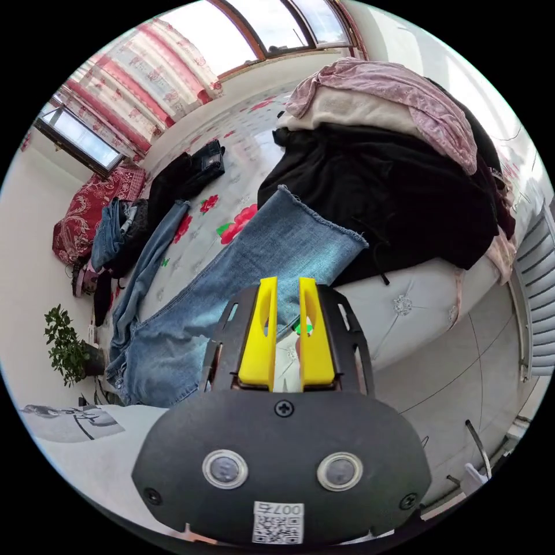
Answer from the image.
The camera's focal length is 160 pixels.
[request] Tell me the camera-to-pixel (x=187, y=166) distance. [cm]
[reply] That's 47.7 cm.
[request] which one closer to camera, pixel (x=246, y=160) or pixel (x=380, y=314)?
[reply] I'd say pixel (x=380, y=314).
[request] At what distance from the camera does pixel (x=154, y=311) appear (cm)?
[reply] It's roughly 44.6 cm from the lens.
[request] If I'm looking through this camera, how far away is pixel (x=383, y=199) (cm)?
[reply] It's roughly 23.5 cm from the lens.
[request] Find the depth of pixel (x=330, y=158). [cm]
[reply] Roughly 32.7 cm from the viewpoint.
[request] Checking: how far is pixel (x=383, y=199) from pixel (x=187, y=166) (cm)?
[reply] 66.8 cm or so.
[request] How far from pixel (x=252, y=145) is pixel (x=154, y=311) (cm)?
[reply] Around 75.3 cm.
